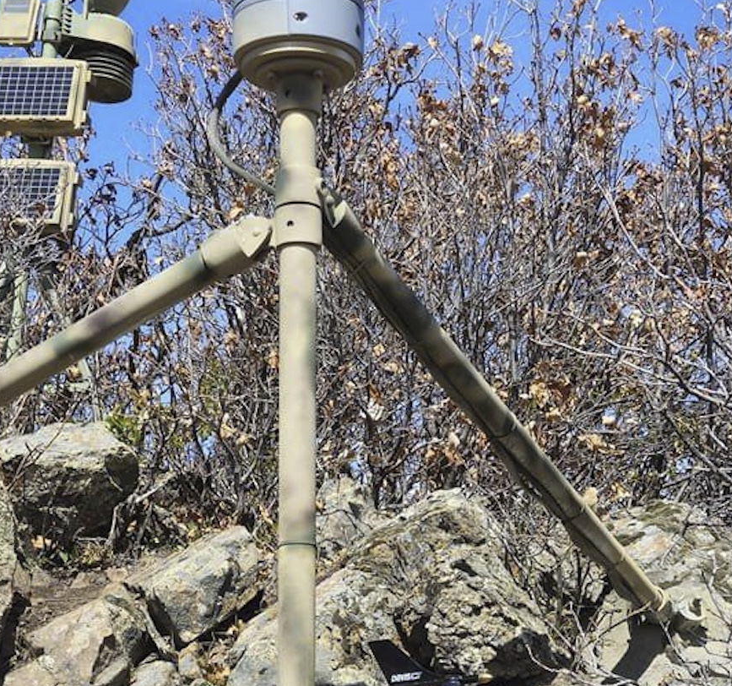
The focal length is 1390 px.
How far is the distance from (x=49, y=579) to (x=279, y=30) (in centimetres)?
333

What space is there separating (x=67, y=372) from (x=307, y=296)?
4.82 metres

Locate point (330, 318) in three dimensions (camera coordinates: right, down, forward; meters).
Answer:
(-0.20, -0.13, 7.82)

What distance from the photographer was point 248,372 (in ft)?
25.6

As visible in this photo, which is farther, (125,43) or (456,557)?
(125,43)

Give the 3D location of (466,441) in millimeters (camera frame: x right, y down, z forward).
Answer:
(537, 530, 7478)

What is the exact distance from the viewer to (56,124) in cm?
764

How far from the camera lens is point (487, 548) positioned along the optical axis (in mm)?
5363

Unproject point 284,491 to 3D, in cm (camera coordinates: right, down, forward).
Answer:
(-22, 39, 368)

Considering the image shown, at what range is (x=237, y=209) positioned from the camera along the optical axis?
26.7ft

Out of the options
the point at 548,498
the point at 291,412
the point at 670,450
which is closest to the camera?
the point at 291,412

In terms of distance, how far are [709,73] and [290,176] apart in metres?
5.64

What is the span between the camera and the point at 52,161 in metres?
8.00

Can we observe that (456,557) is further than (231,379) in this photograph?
No

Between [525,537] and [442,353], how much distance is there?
2413 millimetres

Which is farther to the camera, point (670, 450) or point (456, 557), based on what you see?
point (670, 450)

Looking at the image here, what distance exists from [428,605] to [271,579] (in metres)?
0.95

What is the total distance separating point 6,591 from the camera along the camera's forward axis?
5366 mm

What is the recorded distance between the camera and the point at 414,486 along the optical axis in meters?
7.70

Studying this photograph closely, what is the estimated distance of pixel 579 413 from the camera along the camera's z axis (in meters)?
7.91

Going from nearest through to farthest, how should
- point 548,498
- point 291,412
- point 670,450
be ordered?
1. point 291,412
2. point 548,498
3. point 670,450

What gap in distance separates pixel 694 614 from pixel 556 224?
336cm

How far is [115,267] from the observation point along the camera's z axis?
8495 mm
